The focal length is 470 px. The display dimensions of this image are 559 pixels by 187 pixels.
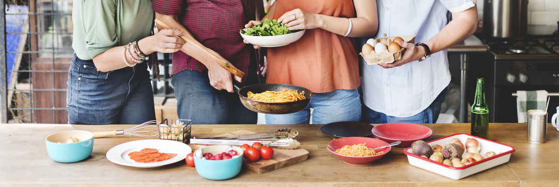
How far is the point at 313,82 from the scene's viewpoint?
7.49 ft

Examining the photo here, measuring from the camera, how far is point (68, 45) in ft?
13.6

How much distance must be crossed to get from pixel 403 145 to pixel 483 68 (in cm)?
211

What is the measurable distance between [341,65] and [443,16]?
563 mm

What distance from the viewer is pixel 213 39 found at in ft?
7.61

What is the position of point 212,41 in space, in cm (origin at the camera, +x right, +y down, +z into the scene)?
(-33, -26, 232)

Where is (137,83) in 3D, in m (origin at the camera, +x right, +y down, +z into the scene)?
(-0.75, -0.05, 2.44)

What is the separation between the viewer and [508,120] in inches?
133

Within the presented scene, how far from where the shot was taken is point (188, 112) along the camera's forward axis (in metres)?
2.40

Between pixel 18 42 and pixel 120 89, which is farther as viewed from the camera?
pixel 18 42

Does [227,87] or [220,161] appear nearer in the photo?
[220,161]

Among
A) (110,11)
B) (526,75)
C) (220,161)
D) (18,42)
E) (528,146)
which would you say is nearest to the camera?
(220,161)

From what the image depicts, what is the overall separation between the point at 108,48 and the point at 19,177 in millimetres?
830

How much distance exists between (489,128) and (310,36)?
93cm

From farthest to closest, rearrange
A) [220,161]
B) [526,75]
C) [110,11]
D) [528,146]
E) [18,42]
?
[18,42], [526,75], [110,11], [528,146], [220,161]

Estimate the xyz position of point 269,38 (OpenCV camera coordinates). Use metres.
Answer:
(-0.05, -0.25, 2.09)

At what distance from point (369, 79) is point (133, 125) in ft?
3.95

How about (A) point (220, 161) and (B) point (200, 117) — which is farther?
(B) point (200, 117)

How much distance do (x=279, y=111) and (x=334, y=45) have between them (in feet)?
2.10

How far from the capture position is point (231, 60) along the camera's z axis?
2.39 m

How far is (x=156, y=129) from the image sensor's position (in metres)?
2.08

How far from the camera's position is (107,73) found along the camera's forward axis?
2.30 meters

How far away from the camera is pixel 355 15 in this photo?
2.37 metres
